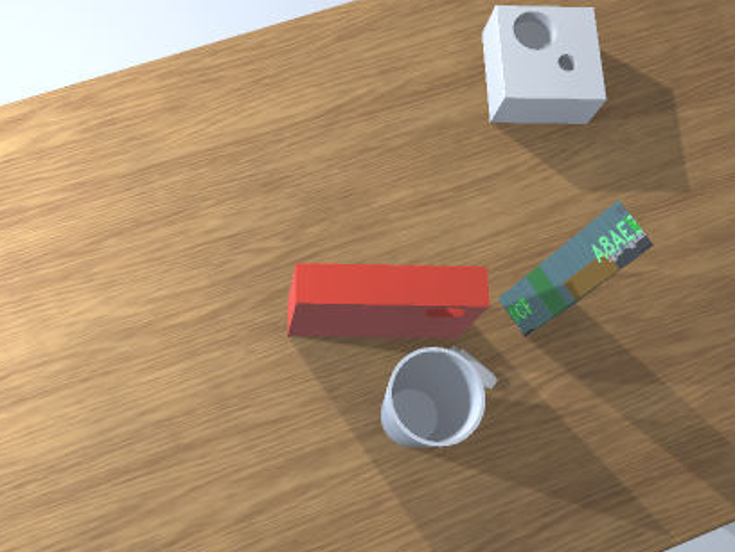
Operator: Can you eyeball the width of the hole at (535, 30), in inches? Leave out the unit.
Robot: 1.6
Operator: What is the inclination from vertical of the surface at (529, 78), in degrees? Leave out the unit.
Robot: 90
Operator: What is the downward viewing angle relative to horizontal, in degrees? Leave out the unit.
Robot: 72
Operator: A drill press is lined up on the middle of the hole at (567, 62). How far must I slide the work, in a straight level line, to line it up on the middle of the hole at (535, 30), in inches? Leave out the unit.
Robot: 1.7
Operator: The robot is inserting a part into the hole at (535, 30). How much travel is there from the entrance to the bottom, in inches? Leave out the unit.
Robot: 0.7
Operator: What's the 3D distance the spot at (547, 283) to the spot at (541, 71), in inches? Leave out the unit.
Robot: 8.2
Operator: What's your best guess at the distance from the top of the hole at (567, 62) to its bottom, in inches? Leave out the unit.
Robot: 0.7
